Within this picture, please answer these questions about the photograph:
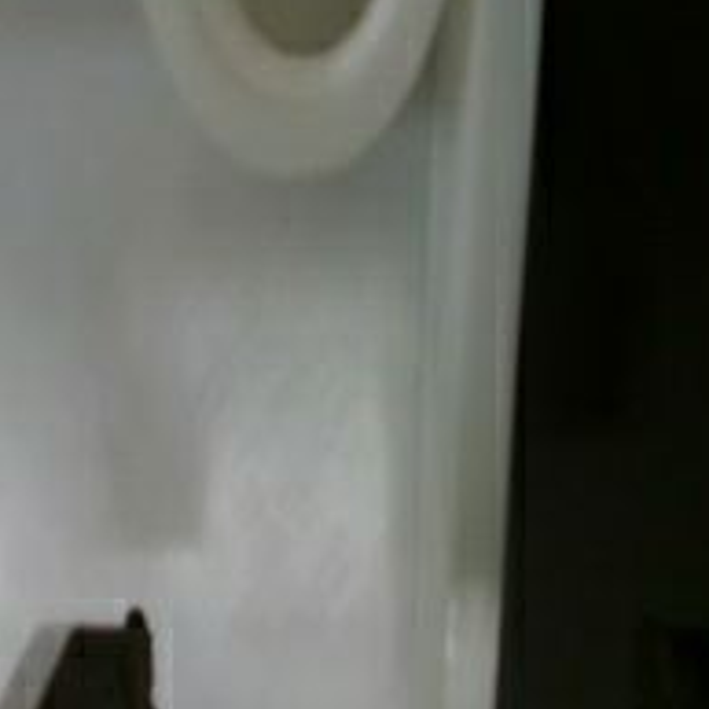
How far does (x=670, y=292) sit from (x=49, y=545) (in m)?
0.111

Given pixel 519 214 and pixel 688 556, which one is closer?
pixel 519 214

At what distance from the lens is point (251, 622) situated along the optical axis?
108 millimetres

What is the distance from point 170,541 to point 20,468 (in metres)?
0.026

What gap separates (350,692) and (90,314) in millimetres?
61

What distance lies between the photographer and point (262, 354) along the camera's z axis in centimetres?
9.8

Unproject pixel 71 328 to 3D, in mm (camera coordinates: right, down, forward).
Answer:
(-47, -2, 96)

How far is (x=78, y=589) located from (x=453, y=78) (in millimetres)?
82

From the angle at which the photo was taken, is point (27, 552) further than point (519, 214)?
Yes

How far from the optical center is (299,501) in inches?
4.10

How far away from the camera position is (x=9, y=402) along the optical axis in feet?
0.321

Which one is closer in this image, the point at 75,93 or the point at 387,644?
the point at 75,93

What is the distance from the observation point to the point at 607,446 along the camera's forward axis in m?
0.101

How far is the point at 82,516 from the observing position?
102 mm

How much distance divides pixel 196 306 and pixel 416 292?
3.7 centimetres

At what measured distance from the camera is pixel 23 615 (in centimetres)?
10.6

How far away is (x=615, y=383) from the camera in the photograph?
0.102 m

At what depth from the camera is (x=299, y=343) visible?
0.098 meters

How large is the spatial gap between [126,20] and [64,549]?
0.175 ft

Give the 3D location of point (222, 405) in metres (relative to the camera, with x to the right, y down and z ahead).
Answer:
(-0.023, 0.005, 0.100)

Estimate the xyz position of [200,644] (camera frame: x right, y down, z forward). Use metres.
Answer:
(-0.029, 0.031, 0.109)
